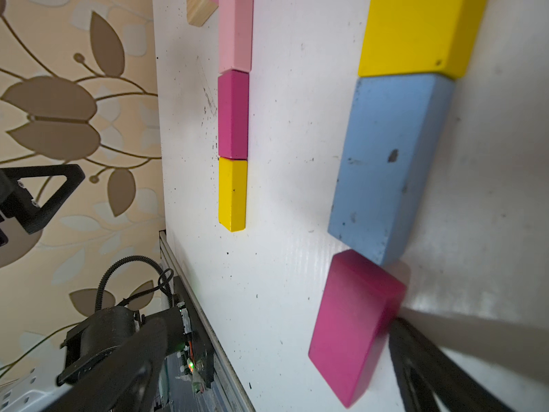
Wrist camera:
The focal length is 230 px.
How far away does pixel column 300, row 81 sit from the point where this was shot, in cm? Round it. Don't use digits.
Thirteen centimetres
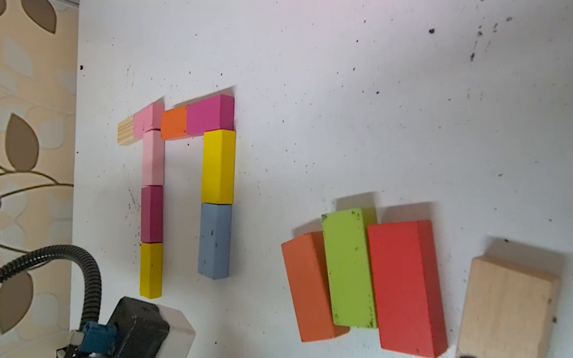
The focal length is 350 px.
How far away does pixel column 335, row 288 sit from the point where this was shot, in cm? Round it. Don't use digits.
Twenty-one centimetres
